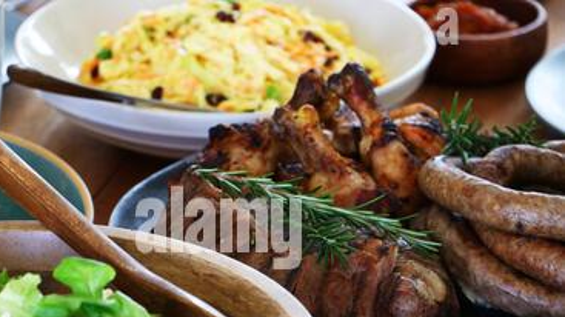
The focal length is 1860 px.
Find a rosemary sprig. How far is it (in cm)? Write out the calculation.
Position in the image: (320, 214)
Opposite edges: (194, 171), (434, 251)
Apparent span = sqrt((434 - 194)^2 + (251 - 171)^2) = 253 px
True span: about 17.3 cm
Distance from the camera = focal length * true span / apparent span = 1860 * 17.3 / 253 = 127.2 cm
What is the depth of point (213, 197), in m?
1.286
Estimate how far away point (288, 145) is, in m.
1.373
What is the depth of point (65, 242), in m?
1.171
